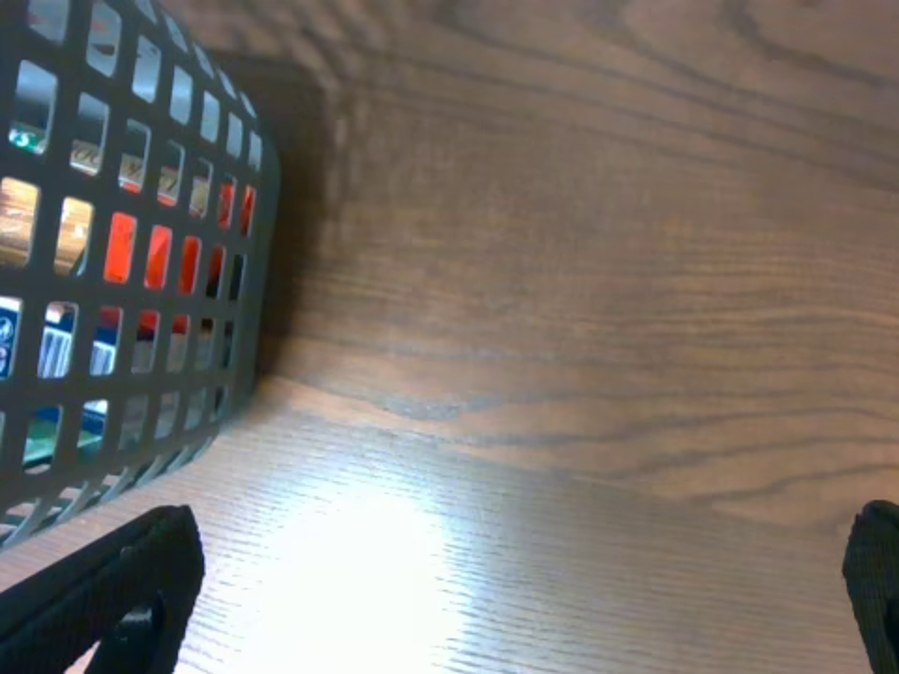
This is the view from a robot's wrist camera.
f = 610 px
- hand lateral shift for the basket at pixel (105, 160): left 15.1 cm
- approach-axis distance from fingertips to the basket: 14.8 cm
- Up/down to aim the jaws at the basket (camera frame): up
